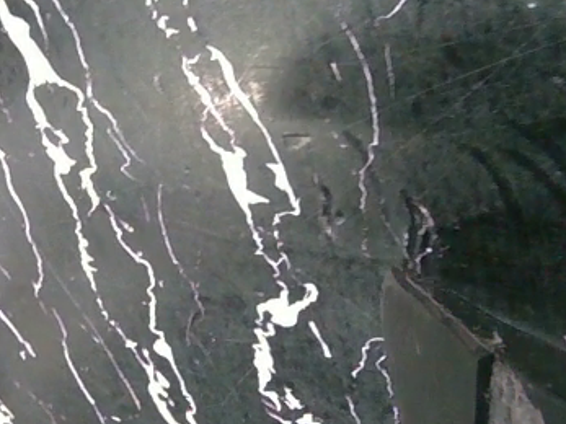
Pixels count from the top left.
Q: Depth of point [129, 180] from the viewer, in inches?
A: Point [129, 180] sits 7.7in from the camera.
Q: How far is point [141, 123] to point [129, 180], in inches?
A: The real-world distance between point [141, 123] and point [129, 180] is approximately 0.8in.
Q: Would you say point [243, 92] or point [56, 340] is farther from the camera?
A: Between point [243, 92] and point [56, 340], the more distant from the lens is point [56, 340].
